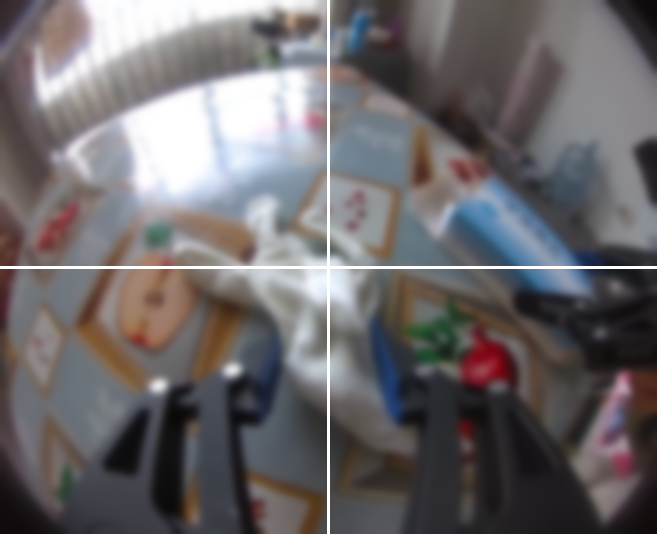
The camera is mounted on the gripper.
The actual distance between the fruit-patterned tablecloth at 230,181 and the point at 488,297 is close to 214mm.
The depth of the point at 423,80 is 1042mm.
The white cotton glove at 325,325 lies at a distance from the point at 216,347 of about 64mm.
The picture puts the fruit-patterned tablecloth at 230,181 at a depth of 189mm.
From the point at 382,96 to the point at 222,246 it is 307mm.
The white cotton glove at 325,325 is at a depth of 109mm.
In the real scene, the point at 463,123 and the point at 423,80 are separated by 321mm, point to point.
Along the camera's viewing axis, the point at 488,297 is 147mm out.
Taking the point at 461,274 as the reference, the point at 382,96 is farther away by 147mm.
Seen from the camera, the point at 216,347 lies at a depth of 122mm.
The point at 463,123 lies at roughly 1038mm from the camera.
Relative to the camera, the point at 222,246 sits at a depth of 156mm.
